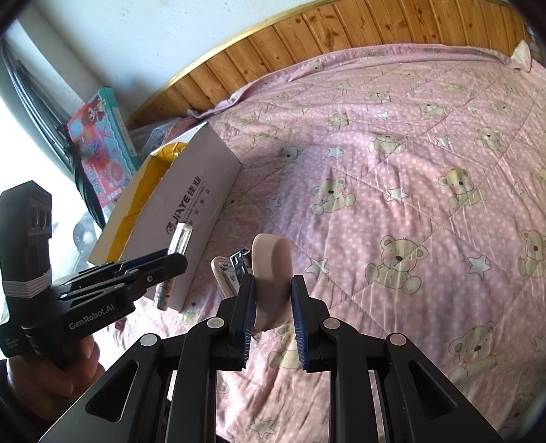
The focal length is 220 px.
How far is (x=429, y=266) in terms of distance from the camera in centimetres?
17.3

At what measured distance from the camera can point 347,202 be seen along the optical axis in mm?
263

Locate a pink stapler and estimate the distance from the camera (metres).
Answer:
(271, 272), 0.114 metres

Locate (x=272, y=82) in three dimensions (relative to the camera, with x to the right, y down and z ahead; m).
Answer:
(0.000, -0.446, 0.605)

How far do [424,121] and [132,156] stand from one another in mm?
957

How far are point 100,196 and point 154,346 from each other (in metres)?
1.05

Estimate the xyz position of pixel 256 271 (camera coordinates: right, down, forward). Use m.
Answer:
(-0.009, 0.027, 0.118)

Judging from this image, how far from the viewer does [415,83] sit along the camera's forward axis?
33.2 centimetres

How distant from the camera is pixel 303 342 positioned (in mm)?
72

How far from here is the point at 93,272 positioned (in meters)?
0.14

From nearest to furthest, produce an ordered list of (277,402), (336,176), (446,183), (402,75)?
(277,402)
(446,183)
(336,176)
(402,75)

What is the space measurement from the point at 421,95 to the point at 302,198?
1.064ft

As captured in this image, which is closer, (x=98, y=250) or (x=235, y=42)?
(x=98, y=250)

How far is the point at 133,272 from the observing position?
0.424ft

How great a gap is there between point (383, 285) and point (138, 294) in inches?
8.19

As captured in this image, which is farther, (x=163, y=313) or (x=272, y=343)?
(x=163, y=313)

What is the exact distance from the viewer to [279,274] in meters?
0.11

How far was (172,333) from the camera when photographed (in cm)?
27.5
